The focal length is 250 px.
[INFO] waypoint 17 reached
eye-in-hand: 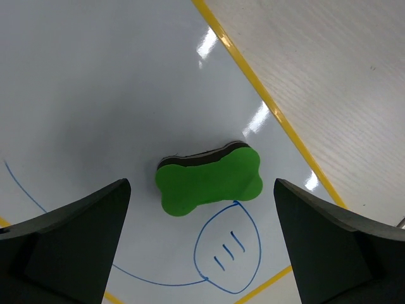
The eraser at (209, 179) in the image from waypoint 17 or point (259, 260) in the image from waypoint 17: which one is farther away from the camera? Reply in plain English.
Probably point (259, 260) in the image from waypoint 17.
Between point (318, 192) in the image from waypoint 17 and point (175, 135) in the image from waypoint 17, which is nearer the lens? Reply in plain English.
Point (175, 135) in the image from waypoint 17 is in front.
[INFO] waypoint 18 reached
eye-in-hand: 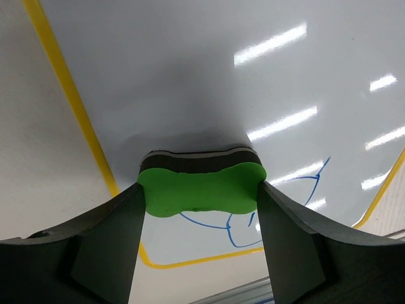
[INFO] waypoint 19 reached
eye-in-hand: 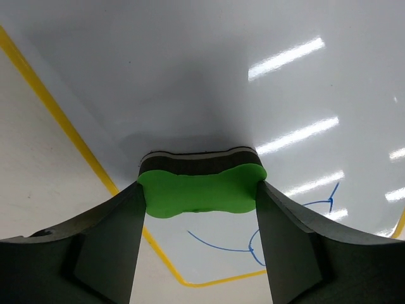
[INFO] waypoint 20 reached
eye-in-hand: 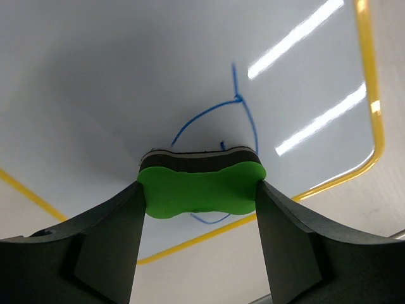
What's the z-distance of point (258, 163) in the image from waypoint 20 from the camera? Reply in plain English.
The depth is 135 millimetres.
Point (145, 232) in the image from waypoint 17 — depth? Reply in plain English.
Estimated at 201 millimetres.
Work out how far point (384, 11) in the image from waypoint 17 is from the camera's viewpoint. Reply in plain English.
Roughly 163 millimetres.
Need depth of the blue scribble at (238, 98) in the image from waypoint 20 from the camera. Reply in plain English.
130 millimetres.
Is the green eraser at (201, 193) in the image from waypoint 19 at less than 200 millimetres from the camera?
Yes.
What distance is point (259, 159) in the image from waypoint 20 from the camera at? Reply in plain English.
154 millimetres from the camera.
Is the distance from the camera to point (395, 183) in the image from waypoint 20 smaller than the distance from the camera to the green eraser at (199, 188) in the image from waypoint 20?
No.
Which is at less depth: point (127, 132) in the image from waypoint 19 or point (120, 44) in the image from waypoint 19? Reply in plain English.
Point (120, 44) in the image from waypoint 19 is nearer the lens.
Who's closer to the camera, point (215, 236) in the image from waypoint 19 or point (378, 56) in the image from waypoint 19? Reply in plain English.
Point (378, 56) in the image from waypoint 19.
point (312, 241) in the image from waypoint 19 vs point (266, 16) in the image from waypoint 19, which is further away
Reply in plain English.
Point (266, 16) in the image from waypoint 19 sits farther back.
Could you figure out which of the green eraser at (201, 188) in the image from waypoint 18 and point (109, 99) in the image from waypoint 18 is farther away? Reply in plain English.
The more distant is the green eraser at (201, 188) in the image from waypoint 18.
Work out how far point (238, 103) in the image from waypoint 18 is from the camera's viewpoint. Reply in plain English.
134 millimetres from the camera.
